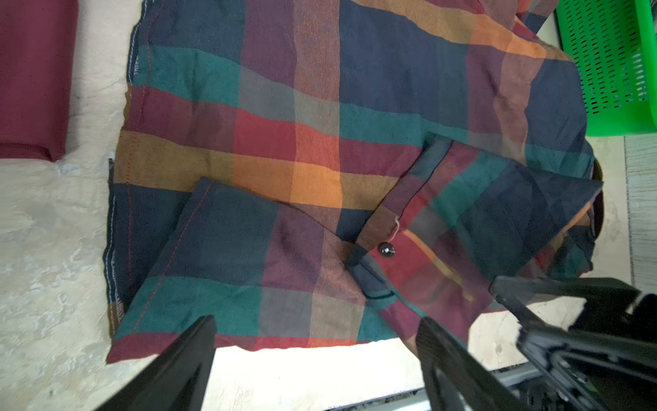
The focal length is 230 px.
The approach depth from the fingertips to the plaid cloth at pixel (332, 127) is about 17.6 cm.
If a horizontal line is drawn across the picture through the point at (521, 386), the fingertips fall above it.
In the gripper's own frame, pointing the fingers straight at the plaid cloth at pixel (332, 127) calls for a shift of 2.0 cm to the right and 4.4 cm up.
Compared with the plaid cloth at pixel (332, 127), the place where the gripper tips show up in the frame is lower.
